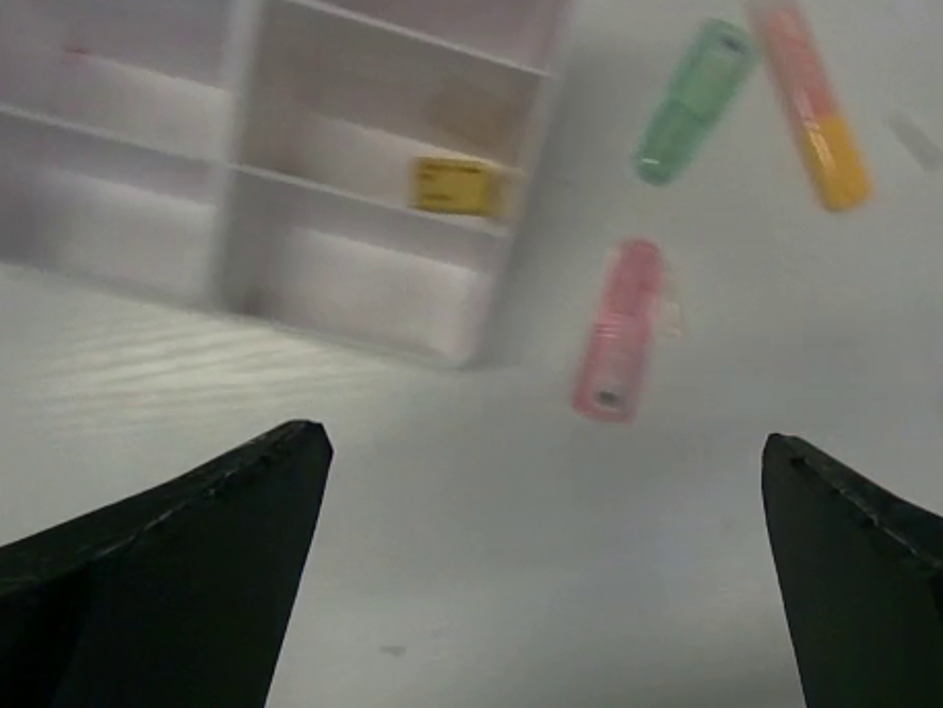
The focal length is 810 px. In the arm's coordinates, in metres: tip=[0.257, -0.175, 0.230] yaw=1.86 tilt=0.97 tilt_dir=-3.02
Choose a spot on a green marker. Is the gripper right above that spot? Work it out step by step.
Green marker: pixel (721, 58)
Spot straight below the gripper: (447, 426)
Gap right in the image ≈ 0.123 m
Gap up in the image ≈ 0.173 m
Image right, in the arm's axes = (cos(yaw), sin(yaw)) = (cos(1.86), sin(1.86)) = (-0.285, 0.958)
Image up, in the arm's axes = (-sin(yaw), cos(yaw)) = (-0.958, -0.285)
Move = gap right · image right + gap up · image up = 0.123 · (-0.285, 0.958) + 0.173 · (-0.958, -0.285) = (-0.201, 0.069) m
Goal = tip + move = (0.257, -0.175) + (-0.201, 0.069) = (0.056, -0.106) m
Length of the move = √((-0.201)² + 0.069²) = 0.213 m
Lined up (within 0.02 m)? 0.213 ≥ 0.02, so no
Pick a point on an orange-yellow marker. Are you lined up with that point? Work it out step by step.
Orange-yellow marker: pixel (830, 153)
Spot straight below the gripper: (447, 426)
Gap right in the image ≈ 0.178 m
Gap up in the image ≈ 0.131 m
Image right, in the arm's axes = (cos(yaw), sin(yaw)) = (cos(1.86), sin(1.86)) = (-0.285, 0.958)
Image up, in the arm's axes = (-sin(yaw), cos(yaw)) = (-0.958, -0.285)
Move = gap right · image right + gap up · image up = 0.178 · (-0.285, 0.958) + 0.131 · (-0.958, -0.285) = (-0.176, 0.133) m
Goal = tip + move = (0.257, -0.175) + (-0.176, 0.133) = (0.081, -0.042) m
Length of the move = √((-0.176)² + 0.133²) = 0.221 m
Lined up (within 0.02 m)? 0.221 ≥ 0.02, so no
